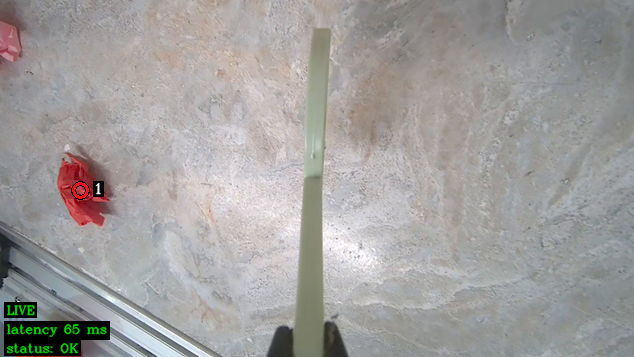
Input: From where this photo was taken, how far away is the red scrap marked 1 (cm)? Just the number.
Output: 33.4
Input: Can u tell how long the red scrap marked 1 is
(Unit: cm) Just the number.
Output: 7.6
